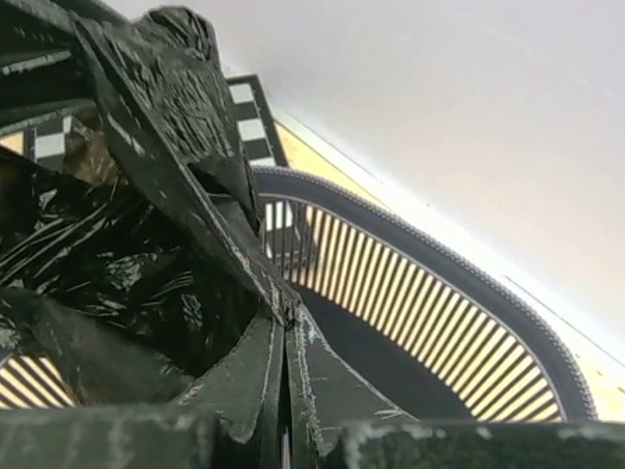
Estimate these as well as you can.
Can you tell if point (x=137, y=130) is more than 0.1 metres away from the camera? yes
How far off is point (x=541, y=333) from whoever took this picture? 25.4 centimetres
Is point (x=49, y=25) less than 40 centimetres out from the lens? yes
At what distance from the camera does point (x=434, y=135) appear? 60.7 centimetres
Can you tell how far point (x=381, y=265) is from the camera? 31.2 centimetres
